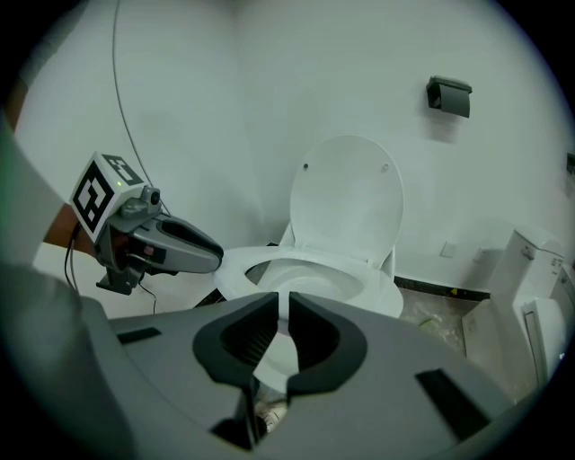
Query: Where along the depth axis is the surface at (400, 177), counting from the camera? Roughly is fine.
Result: approximately 0.28 m
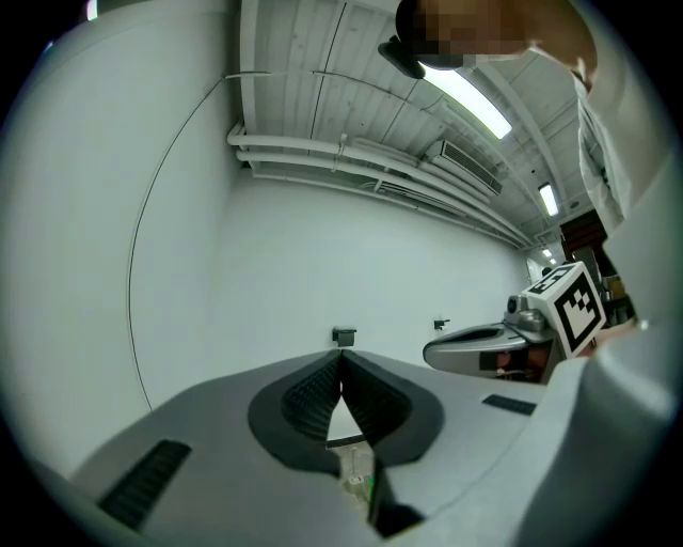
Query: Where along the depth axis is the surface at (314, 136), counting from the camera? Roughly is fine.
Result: approximately 1.34 m
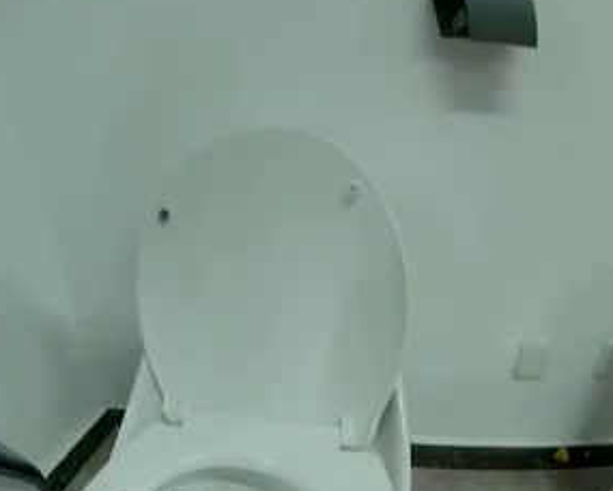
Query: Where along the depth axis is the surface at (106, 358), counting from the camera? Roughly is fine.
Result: approximately 0.82 m
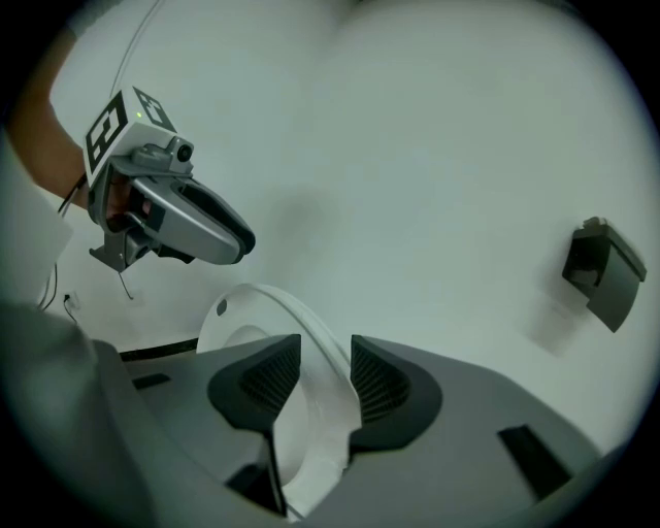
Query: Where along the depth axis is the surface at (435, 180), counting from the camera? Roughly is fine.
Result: approximately 0.25 m
